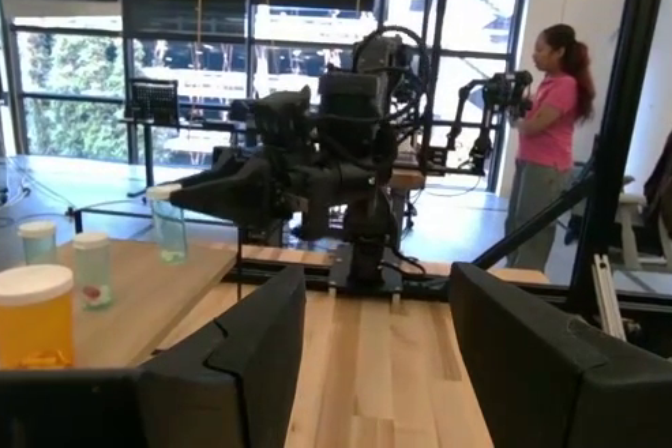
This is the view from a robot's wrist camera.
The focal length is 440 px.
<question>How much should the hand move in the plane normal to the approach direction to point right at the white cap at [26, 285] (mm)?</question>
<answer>Left 190 mm, down 74 mm.</answer>
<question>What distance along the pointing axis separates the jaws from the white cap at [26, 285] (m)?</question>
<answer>About 0.126 m.</answer>
